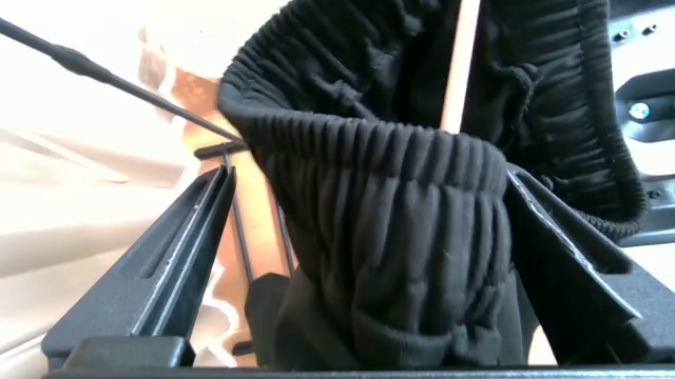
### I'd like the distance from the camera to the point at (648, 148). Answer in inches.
approximately 13.3 inches

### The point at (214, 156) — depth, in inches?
approximately 52.9 inches

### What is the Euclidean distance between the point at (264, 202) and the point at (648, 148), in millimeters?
approximately 1140 millimeters

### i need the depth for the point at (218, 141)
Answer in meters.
approximately 1.311 meters

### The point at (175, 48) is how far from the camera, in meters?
approximately 1.066 meters

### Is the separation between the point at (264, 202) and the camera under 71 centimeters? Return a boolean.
false

